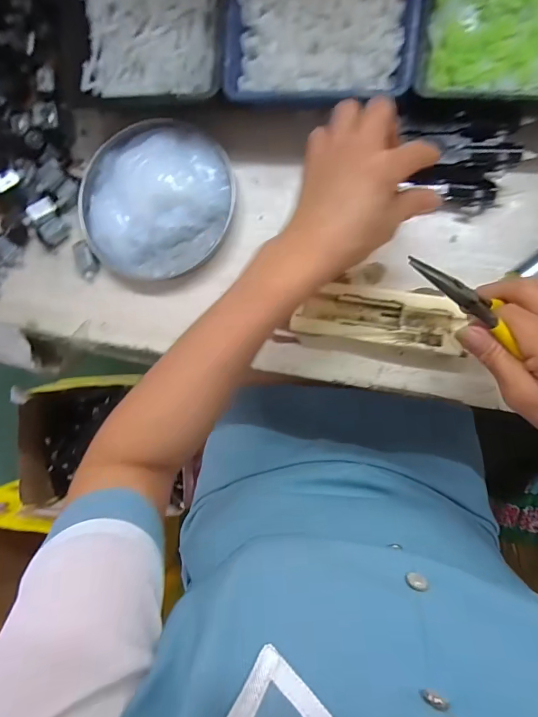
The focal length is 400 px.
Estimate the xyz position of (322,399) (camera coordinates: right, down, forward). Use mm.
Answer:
(65, 49, 486)

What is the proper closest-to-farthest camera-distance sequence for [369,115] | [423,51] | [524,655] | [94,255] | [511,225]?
[524,655], [369,115], [423,51], [511,225], [94,255]

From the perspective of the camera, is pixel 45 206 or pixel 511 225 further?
pixel 45 206

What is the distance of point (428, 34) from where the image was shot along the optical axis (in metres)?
0.298

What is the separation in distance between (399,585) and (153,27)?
468 mm

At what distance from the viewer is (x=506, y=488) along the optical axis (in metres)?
0.859

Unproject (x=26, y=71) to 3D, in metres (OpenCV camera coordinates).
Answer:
(-0.236, -0.279, 0.390)

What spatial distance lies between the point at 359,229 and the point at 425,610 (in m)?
0.219

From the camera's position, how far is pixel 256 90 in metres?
0.324

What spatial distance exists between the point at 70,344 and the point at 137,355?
70 mm

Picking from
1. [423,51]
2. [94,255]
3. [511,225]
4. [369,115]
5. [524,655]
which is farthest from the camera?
[94,255]

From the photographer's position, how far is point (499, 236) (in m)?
0.342

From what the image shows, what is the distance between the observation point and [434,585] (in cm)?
22.9

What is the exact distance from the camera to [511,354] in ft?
0.779

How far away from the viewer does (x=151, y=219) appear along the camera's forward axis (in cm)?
36.6

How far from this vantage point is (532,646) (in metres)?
0.199

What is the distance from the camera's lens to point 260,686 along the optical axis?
6.49 inches

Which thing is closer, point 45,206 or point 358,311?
point 358,311

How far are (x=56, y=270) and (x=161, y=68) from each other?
0.209m

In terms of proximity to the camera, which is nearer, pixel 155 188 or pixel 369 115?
pixel 369 115

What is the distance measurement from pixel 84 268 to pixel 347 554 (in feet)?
1.104

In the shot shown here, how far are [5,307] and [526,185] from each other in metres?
0.496

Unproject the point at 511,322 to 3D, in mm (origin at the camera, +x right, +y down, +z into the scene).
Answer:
(144, -21, 238)
